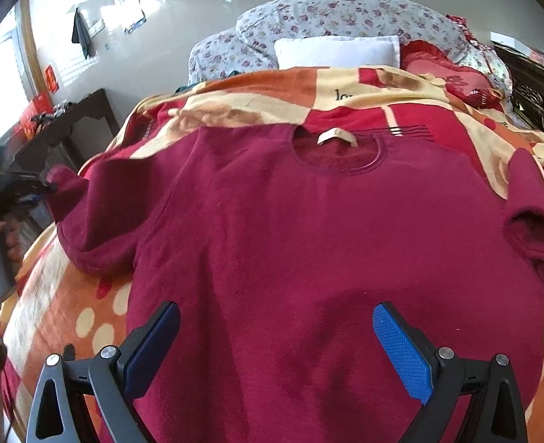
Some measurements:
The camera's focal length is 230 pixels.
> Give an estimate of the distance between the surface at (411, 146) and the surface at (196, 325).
27.2 cm
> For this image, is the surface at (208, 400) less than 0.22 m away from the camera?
yes
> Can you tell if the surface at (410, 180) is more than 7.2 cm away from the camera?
yes
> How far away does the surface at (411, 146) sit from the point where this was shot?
21.9 cm
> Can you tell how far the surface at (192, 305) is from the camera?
15.2 cm
